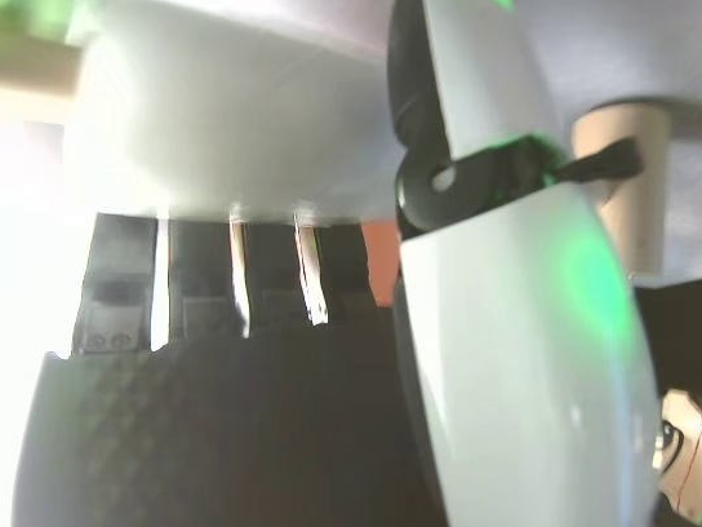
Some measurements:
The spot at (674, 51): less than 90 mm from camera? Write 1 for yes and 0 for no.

0

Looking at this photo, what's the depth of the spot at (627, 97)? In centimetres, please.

16.2

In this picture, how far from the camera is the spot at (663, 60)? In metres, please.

0.138

